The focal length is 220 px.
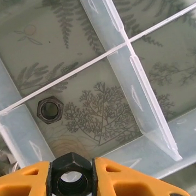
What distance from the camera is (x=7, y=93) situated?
5.14 inches

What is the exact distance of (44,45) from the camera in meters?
0.154

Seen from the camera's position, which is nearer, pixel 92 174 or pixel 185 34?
pixel 92 174

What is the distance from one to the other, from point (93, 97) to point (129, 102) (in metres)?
0.026

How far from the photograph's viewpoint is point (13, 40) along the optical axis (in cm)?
15.1

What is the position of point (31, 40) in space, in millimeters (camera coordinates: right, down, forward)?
(-49, -43, 152)

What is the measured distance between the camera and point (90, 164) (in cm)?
9.8

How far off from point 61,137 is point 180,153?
82 millimetres

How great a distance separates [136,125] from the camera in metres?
0.168

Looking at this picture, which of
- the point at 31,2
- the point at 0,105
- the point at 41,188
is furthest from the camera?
the point at 31,2

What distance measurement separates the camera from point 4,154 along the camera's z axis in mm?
157

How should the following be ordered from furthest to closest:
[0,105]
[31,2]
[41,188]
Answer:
1. [31,2]
2. [0,105]
3. [41,188]

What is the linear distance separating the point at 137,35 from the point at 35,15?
7.4 cm

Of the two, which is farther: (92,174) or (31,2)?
(31,2)

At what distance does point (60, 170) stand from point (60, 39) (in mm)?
98

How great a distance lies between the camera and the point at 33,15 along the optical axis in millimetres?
151

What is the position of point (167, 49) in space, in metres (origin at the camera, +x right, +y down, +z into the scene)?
(0.050, -0.035, 0.163)

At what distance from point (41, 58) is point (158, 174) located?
0.107 meters

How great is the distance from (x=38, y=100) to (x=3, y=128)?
5.8 centimetres

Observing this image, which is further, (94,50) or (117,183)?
(94,50)

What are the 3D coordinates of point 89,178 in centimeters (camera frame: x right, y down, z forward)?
(-0.4, 3.5, 9.5)

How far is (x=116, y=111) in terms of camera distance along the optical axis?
0.165 m

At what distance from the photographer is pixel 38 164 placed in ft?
0.275
